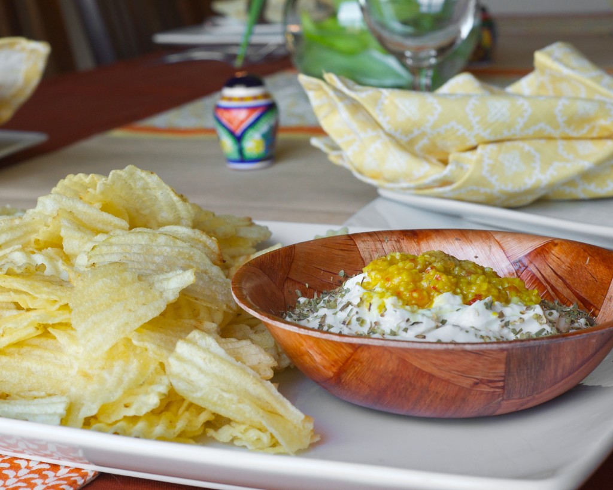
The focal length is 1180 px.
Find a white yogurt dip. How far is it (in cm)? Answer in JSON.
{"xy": [433, 317], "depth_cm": 44.9}
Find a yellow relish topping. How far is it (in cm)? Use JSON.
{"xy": [439, 281], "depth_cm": 46.3}
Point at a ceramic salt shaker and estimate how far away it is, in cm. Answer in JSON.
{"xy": [247, 122], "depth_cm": 80.7}
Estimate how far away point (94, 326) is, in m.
0.443
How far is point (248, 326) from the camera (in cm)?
50.1
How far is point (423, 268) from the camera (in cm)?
47.2
